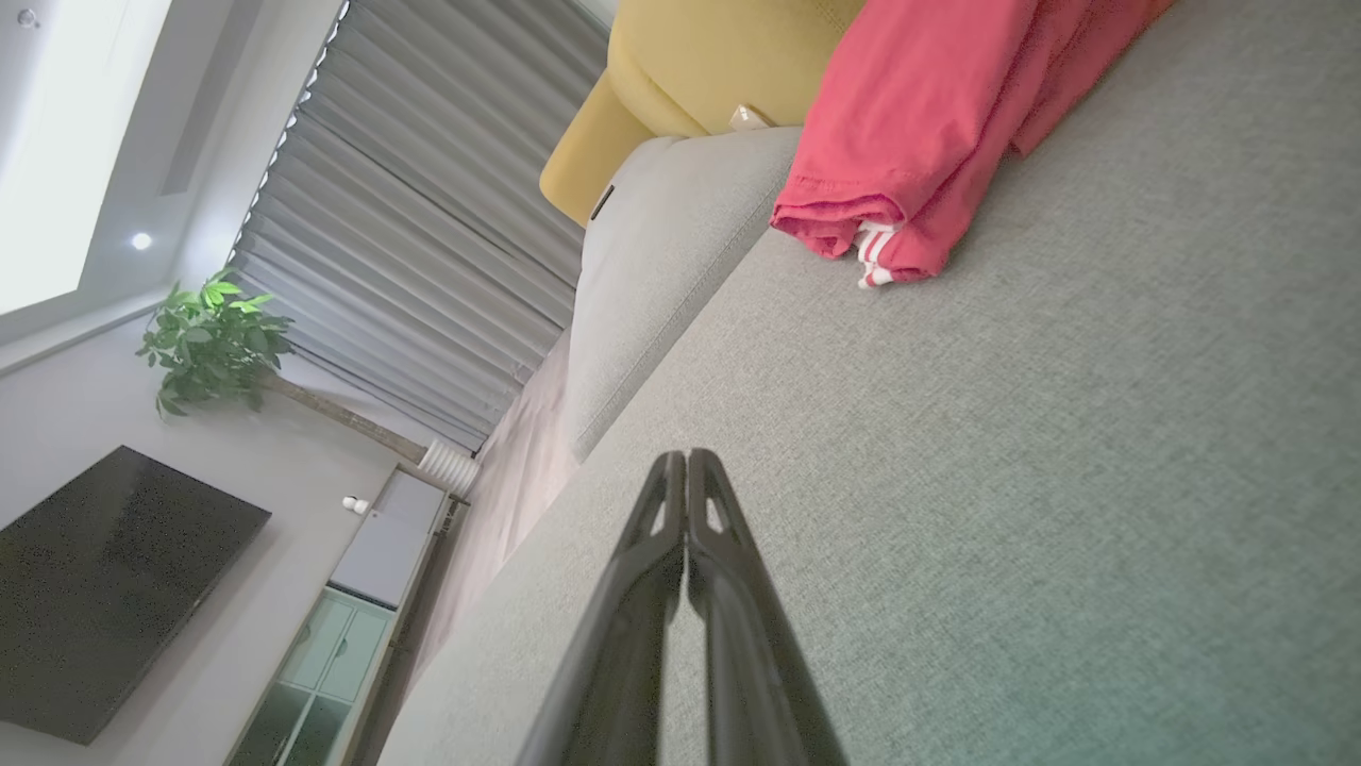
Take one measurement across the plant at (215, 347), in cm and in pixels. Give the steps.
Physical span: about 79.3 cm
Edge pixels: (172, 415), (249, 295)
Apparent span = sqrt((249 - 172)^2 + (415 - 295)^2) = 143 px
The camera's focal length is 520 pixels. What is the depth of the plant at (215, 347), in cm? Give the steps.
Distance = focal length * physical span / apparent span = 520 * 79.3 / 143 = 288.4 cm
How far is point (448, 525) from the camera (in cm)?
342.8
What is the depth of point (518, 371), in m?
4.10
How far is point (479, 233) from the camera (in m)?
3.60
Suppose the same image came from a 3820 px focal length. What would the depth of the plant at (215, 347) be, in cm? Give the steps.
Distance = focal length * physical span / apparent span = 3820 * 79.3 / 143 = 2118.4 cm
